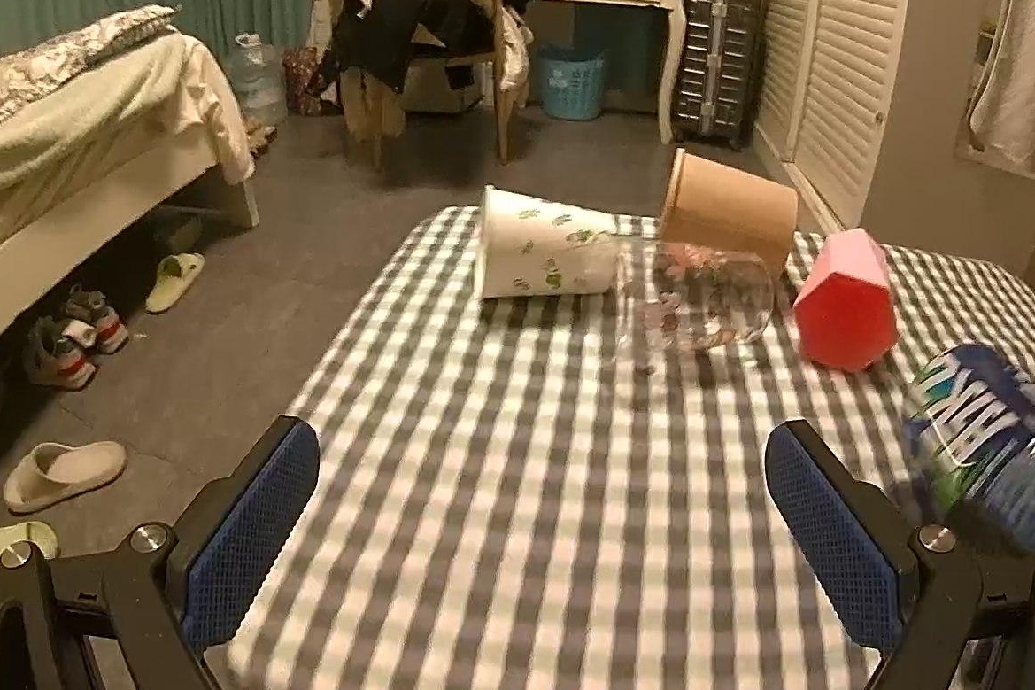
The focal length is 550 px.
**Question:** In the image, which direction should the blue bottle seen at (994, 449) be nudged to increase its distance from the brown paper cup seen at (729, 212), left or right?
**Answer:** Right.

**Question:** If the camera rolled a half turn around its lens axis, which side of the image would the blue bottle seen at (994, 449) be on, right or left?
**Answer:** Left.

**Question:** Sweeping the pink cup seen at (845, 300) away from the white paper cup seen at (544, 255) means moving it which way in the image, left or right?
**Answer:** Right.

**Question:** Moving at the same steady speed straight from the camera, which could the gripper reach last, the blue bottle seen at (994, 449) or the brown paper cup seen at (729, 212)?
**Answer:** The brown paper cup.

